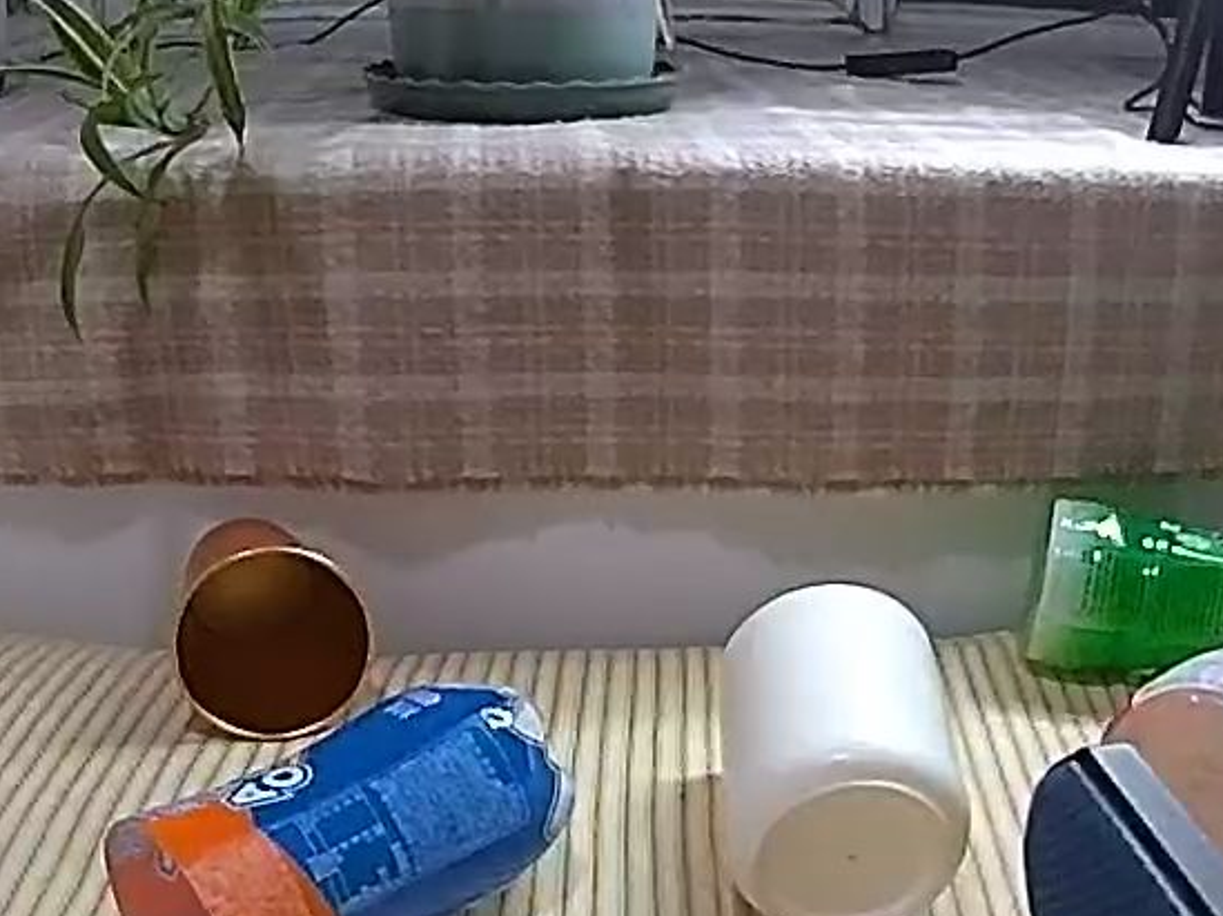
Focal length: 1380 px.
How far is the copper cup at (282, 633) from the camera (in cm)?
50.0
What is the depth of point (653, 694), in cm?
50.2
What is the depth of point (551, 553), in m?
0.547
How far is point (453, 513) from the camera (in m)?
0.545
